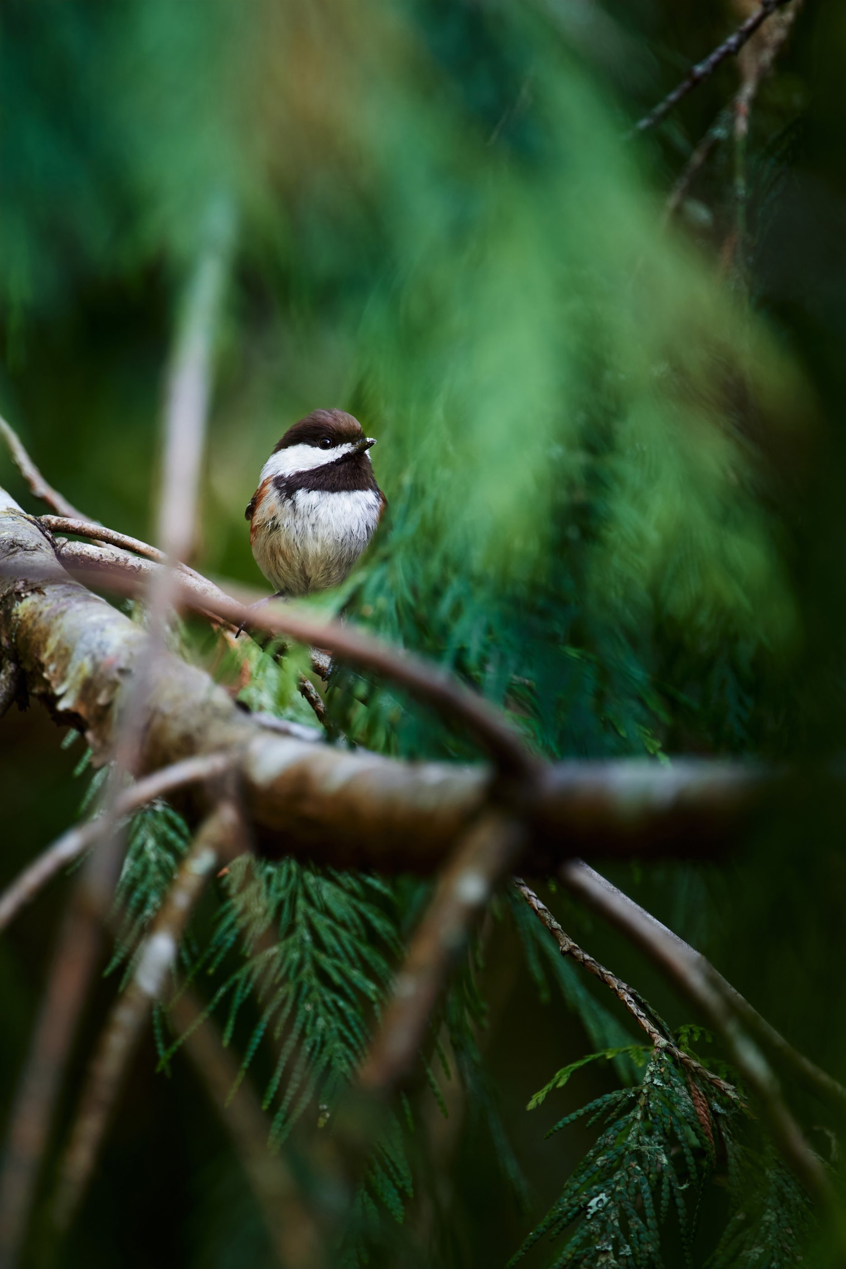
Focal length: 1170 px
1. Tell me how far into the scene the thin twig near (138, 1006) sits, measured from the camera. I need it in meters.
0.397 meters
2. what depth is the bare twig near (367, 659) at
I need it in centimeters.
42.3 centimeters
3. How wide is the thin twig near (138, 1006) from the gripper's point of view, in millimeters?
11 millimeters
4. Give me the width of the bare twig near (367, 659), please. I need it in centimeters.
1.0 centimeters
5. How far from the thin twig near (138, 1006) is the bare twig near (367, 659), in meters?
0.142 meters
